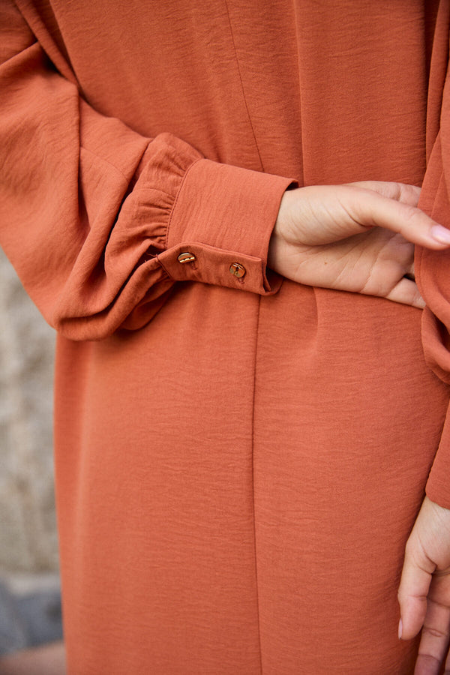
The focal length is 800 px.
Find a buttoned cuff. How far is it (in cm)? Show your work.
Position in the image: (223, 228)
Edges: (213, 283), (237, 168)
Size in pixels = √((237 − 213)² + (283 − 168)²) = 117 px
Real size ≈ 8.0 cm
Distance from the camera = focal length × real size ÷ size in pixels = 800 × 8.0 ÷ 117 = 54.7 cm
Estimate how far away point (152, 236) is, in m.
0.56
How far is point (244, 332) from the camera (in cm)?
56.4
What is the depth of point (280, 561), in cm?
55.5
